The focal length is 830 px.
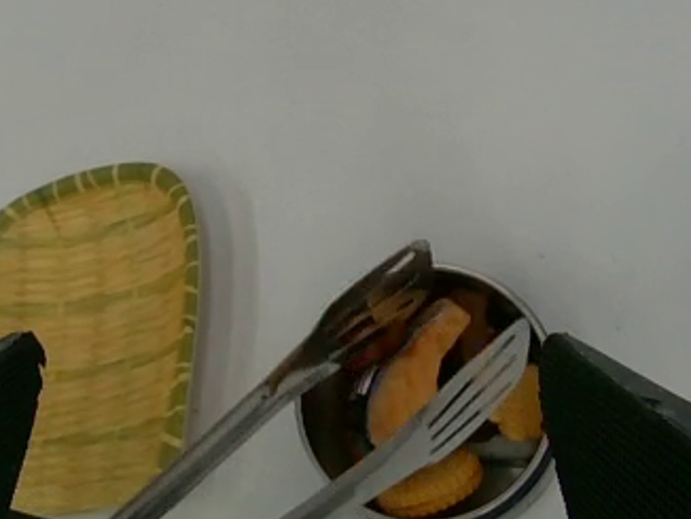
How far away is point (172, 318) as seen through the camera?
0.474m

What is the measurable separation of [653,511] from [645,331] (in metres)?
0.324

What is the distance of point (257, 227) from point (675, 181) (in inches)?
9.22

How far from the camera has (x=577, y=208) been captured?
0.443m

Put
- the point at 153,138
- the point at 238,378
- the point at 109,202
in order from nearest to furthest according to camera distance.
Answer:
the point at 238,378
the point at 109,202
the point at 153,138

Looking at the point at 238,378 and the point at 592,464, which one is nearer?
the point at 592,464

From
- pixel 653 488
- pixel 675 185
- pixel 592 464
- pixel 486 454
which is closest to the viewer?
pixel 653 488

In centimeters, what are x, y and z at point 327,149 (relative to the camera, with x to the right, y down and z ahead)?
(-1.1, -6.8, 50.7)

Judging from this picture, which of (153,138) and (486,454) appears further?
(153,138)

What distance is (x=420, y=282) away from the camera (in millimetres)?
398

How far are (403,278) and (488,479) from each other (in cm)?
9.9

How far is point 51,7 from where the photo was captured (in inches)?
25.16

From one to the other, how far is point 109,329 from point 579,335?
0.897 feet

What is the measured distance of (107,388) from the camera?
1.583 ft

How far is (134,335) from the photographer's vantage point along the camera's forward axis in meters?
0.491

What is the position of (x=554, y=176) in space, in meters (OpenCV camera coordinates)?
(0.112, -0.045, 0.454)

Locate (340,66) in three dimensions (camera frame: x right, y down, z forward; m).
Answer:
(-0.004, -0.123, 0.526)

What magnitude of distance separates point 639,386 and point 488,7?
42.8 cm

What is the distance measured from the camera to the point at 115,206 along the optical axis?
0.516 meters

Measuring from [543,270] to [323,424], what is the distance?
0.141 meters

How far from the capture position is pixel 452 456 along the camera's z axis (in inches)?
14.46

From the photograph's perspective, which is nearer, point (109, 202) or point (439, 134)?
point (439, 134)

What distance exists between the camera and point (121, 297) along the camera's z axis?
1.665ft
